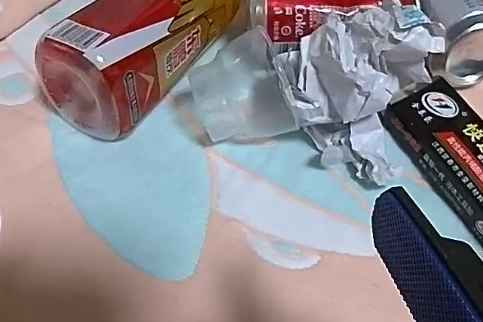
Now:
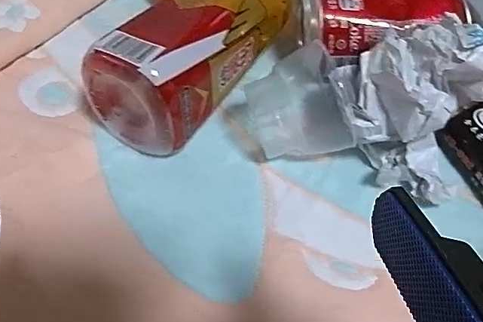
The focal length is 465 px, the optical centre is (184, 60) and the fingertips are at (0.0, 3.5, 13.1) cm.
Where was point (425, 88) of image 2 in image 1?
[363, 69]
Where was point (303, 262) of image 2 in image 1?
[245, 241]
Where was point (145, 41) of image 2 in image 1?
[92, 29]
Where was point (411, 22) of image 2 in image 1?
[355, 7]
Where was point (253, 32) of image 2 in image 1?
[200, 20]
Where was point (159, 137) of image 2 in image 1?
[105, 121]
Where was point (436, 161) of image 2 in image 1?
[382, 142]
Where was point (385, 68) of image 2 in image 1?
[323, 50]
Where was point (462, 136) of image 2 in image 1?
[409, 119]
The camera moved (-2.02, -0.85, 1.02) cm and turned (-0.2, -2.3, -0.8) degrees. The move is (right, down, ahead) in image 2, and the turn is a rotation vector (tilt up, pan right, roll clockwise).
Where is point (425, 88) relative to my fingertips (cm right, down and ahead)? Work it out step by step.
Match in image 1: (363, 69)
Lens distortion: too large to triangulate
Depth ~ 20.7 cm
Right of the camera ~ 11.9 cm
Down from the camera ~ 1.4 cm
From the fingertips = (right, down, depth) - fingertips = (11.9, 1.4, 20.7) - (0.0, 3.5, 13.1) = (11.9, -2.1, 7.6) cm
Between the fingers? no
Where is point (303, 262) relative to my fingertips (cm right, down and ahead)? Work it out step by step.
Match in image 1: (245, 241)
Lens distortion: too large to triangulate
Depth ~ 20.8 cm
Right of the camera ~ 5.8 cm
Down from the camera ~ 9.9 cm
From the fingertips = (right, down, depth) - fingertips = (5.8, 9.9, 20.8) - (0.0, 3.5, 13.1) = (5.8, 6.4, 7.7) cm
Between the fingers? no
